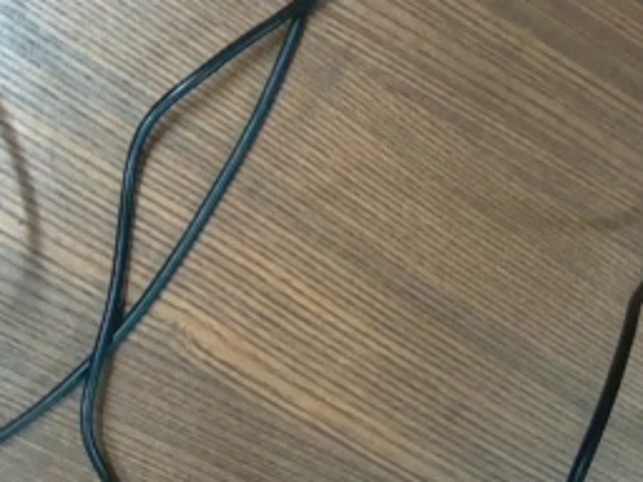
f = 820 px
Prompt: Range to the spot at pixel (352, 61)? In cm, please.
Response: 24.3

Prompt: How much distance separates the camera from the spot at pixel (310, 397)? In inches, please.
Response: 9.7

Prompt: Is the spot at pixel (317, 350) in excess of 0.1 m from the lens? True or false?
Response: true

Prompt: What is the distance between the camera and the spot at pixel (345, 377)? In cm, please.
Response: 24.8

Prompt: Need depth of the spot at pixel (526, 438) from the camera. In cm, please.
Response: 25.8

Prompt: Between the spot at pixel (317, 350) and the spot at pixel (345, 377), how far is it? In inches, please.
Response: 0.5

